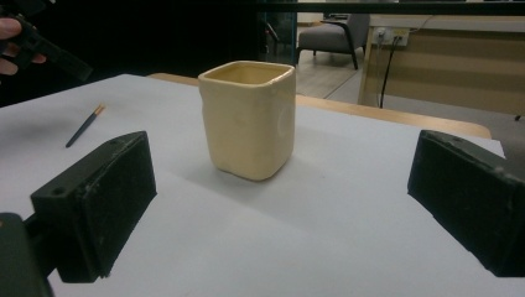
### What's the camera depth reading for the dark pencil, in inches? Format: JSON
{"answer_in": 19.9}

### Width of the cream square cup please. [inches] Format: JSON
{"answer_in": 3.8}

### Before I go further, how long is the cream square cup, in inches? Format: JSON
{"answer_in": 5.4}

### Guess how far the cream square cup is from the lens. [inches] Format: JSON
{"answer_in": 9.4}

